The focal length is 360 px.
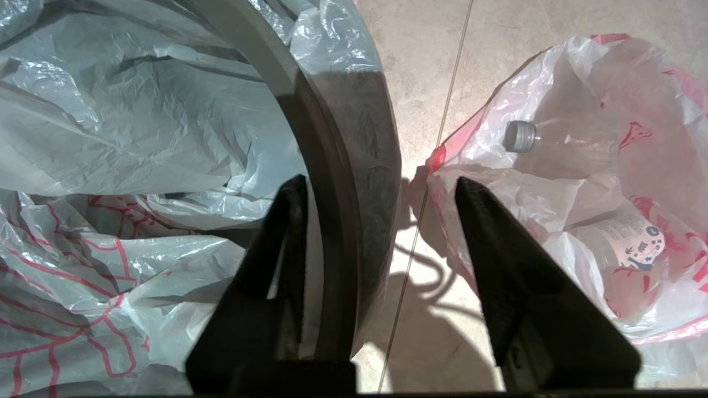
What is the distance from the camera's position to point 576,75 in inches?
11.59

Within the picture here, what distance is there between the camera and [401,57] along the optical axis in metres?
0.356

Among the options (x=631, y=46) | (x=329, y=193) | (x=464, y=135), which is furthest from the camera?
(x=464, y=135)

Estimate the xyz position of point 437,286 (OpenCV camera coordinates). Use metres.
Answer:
(0.092, 0.097, 0.394)

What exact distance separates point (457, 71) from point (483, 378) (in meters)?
0.334

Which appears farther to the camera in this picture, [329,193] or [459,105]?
[459,105]

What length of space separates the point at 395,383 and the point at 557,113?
1.072ft

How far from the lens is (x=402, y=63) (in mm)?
356

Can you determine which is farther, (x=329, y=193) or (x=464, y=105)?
(x=464, y=105)

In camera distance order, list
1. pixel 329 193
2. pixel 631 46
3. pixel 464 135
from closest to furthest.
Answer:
pixel 329 193, pixel 631 46, pixel 464 135

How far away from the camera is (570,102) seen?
0.296 metres

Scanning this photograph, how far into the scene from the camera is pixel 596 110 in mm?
275

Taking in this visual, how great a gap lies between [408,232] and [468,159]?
0.342 feet

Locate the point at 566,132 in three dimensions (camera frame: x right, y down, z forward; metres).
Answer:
(0.177, -0.055, 0.296)

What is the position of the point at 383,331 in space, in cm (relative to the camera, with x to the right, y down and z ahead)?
(3.3, 14.9, 40.3)

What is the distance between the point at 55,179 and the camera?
0.551ft

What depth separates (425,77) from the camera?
0.355 metres

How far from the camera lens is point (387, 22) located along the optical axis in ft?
1.169

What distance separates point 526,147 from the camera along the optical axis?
31.2 cm

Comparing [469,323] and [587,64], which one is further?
[469,323]

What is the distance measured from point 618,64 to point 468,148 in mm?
126

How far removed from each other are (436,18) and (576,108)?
6.25 inches

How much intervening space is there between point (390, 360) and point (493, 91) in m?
0.309
